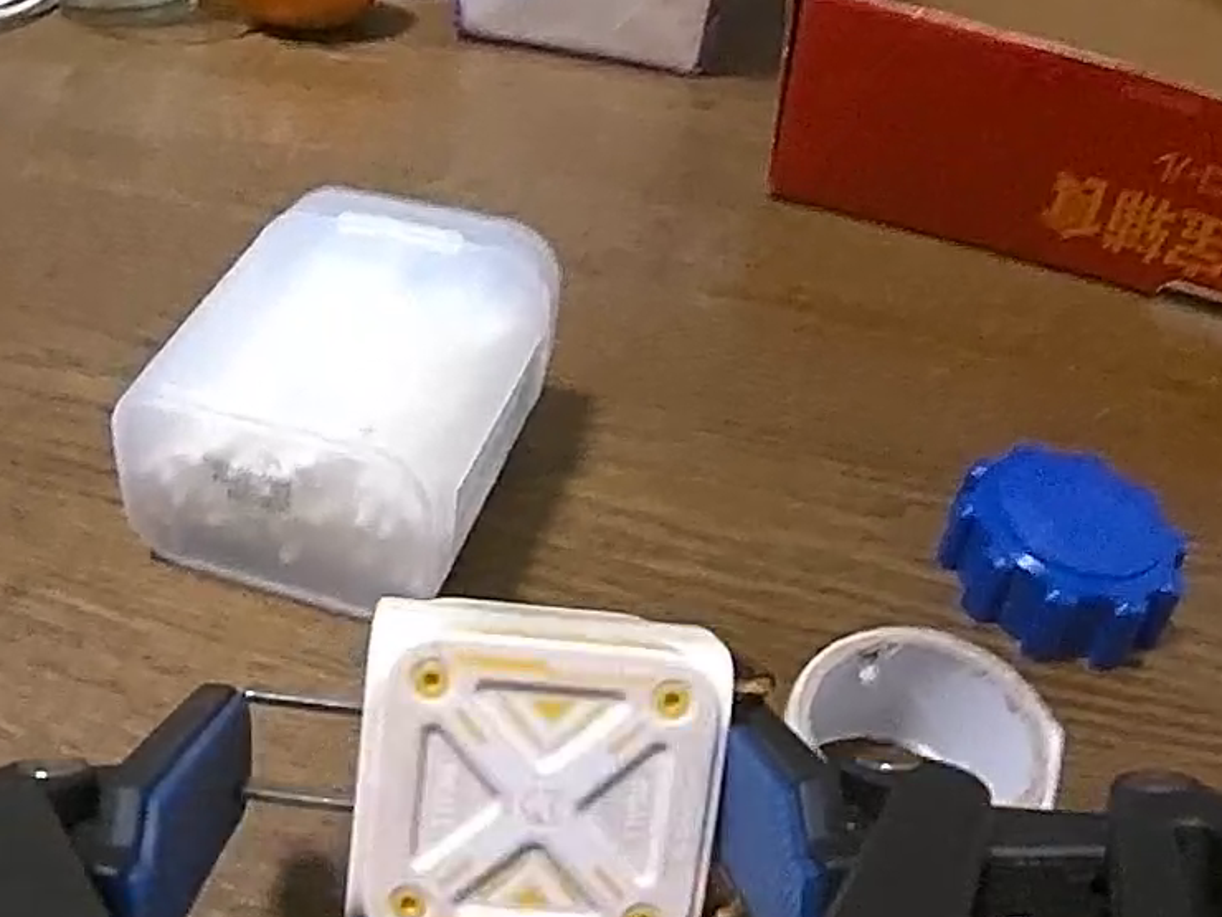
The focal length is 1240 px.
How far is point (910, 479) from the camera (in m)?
0.26
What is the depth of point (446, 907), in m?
0.13
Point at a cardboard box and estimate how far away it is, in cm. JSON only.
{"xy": [1127, 119], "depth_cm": 31.4}
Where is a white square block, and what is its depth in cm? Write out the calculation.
Position in the image: (540, 752)
Edge pixels: (358, 768), (717, 799)
Apparent size = sqrt((717 - 358)**2 + (799 - 768)**2) = 360 px
Physical size ~ 3.8 cm
Distance from the camera = focal length * physical size / apparent size = 1240 * 3.8 / 360 = 13.1 cm
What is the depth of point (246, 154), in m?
0.37
